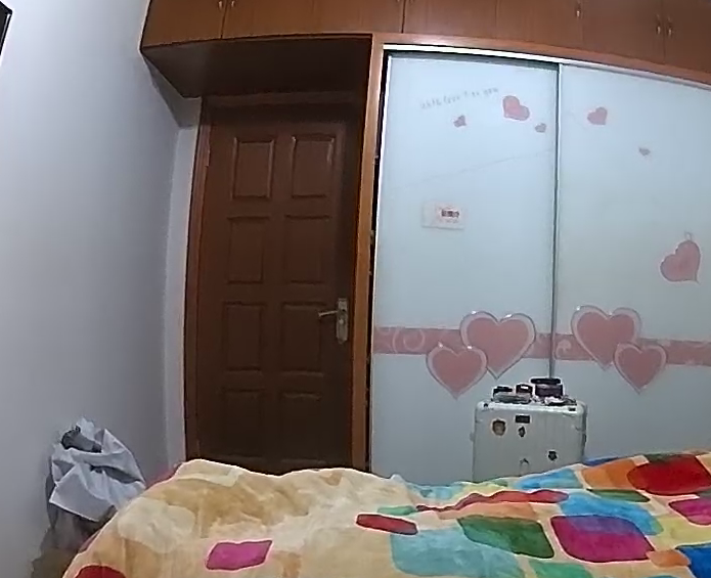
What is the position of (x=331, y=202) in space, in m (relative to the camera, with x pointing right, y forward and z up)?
(-0.123, 3.080, 0.428)

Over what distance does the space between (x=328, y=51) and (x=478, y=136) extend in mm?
771

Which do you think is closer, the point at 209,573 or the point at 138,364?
the point at 209,573

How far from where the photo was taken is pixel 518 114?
2.433 metres

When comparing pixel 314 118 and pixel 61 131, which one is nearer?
pixel 61 131

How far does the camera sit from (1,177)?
163.5cm

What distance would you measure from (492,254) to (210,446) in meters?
1.687

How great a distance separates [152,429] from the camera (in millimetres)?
2871

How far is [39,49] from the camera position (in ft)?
5.735

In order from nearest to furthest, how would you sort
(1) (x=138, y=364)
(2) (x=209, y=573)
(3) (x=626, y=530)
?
(2) (x=209, y=573) → (3) (x=626, y=530) → (1) (x=138, y=364)

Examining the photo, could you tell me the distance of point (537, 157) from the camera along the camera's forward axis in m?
2.412

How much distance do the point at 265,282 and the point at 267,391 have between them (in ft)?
1.723

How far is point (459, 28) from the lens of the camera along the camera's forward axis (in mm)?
2436

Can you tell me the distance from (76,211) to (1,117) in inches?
23.04

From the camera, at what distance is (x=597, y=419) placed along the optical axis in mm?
2284

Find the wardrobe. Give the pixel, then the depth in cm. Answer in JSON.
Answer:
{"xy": [552, 254], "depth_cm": 237.4}

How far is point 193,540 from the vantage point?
2.878ft

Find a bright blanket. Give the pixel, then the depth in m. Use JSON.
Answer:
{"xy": [589, 542], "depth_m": 0.897}

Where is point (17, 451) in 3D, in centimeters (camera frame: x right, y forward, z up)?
(-105.9, 169.1, -42.6)
